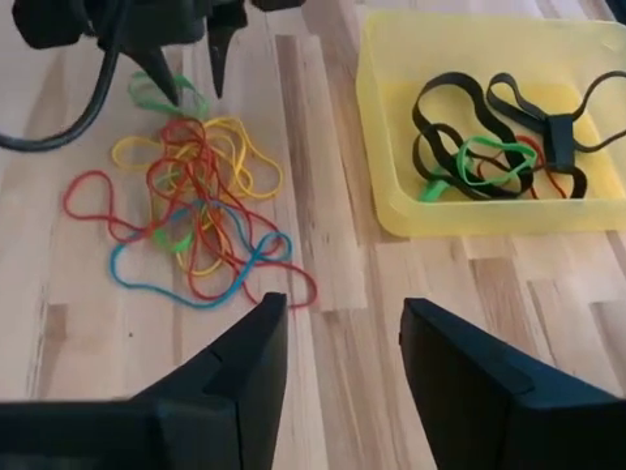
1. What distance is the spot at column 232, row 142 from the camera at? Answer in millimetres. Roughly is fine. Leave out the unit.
352
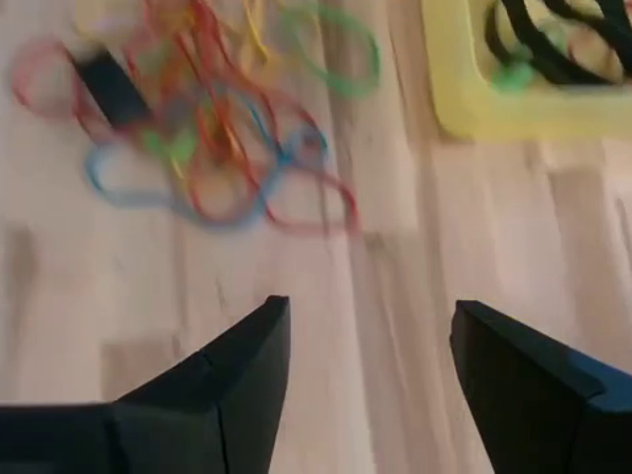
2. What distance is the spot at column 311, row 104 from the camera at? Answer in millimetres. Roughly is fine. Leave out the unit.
252
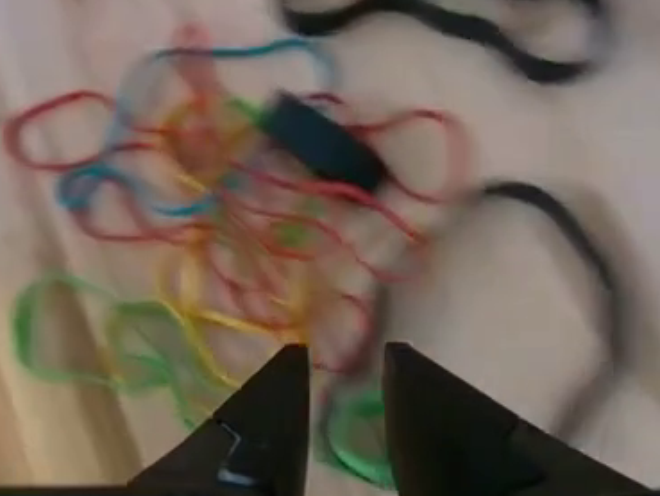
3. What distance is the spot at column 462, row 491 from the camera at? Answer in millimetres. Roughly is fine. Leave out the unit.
67
